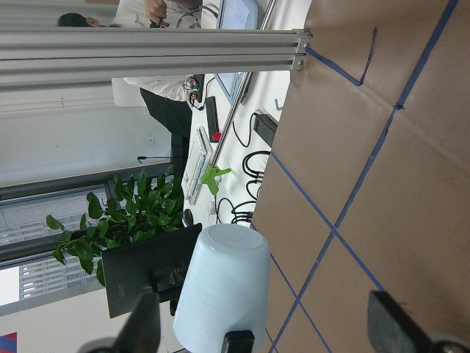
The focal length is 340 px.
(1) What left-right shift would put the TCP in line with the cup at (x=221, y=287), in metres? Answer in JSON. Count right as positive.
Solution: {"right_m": -0.024}
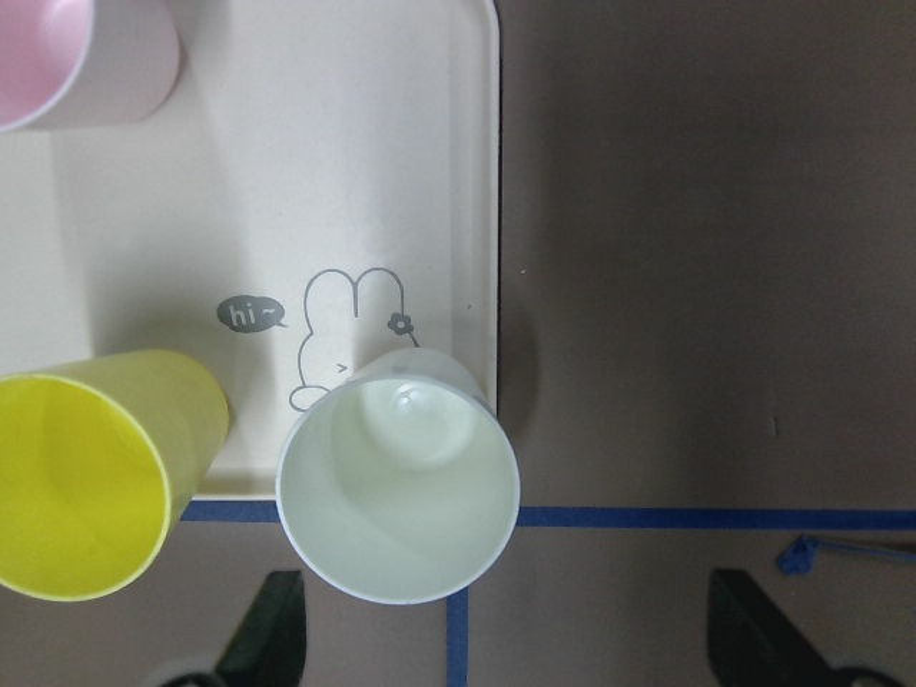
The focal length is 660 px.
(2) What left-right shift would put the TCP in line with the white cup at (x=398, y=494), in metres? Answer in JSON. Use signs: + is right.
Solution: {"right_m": -0.039}
